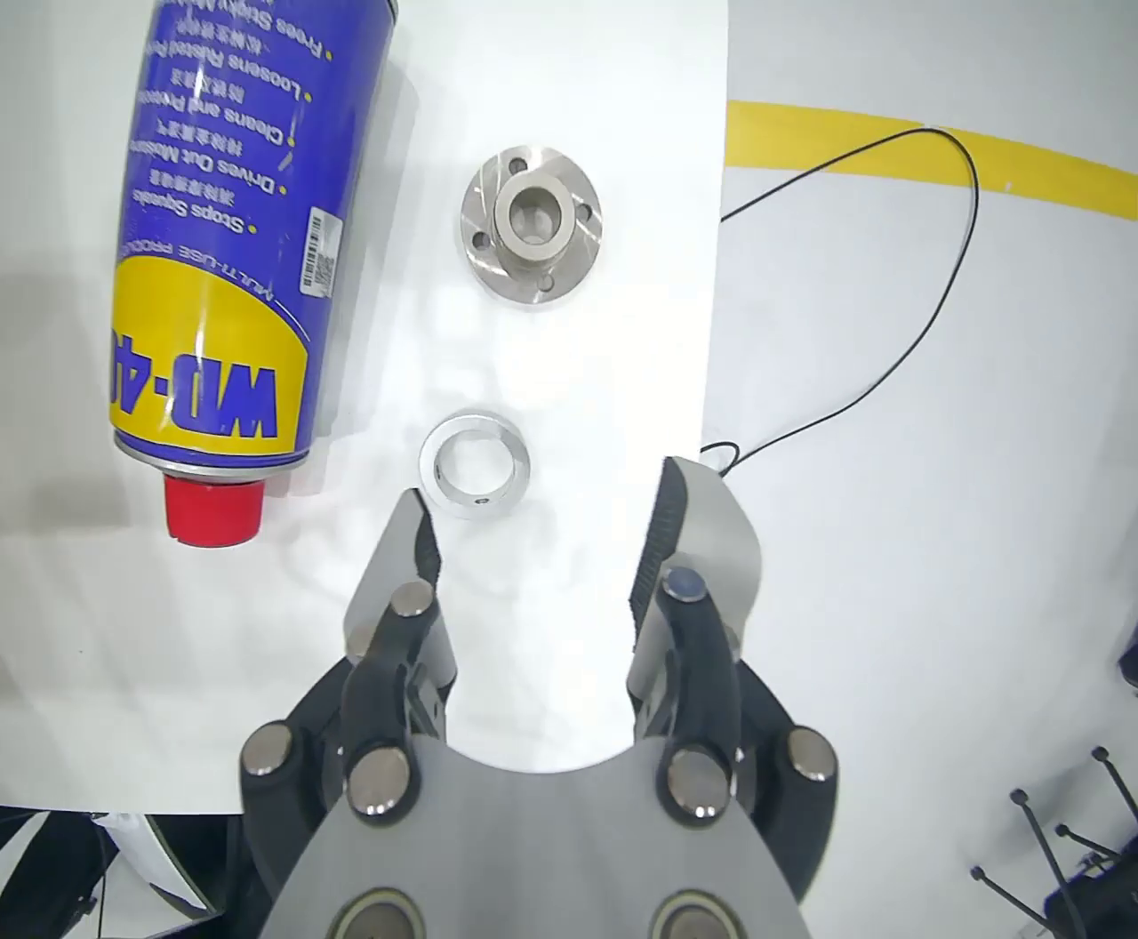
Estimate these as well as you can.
Q: check: width of the small metal flange seen at (531, 226) < 2.8 centimetres? Yes or no?
A: no
Q: depth of the small metal flange seen at (531, 226)
Measure in cm. Roughly is fine. Tell me briefly.
A: Close to 19 centimetres.
Q: What distance is the spray can from the camera at, in cm? Roughly is fine. Tell me briefly.
A: Around 11 centimetres.
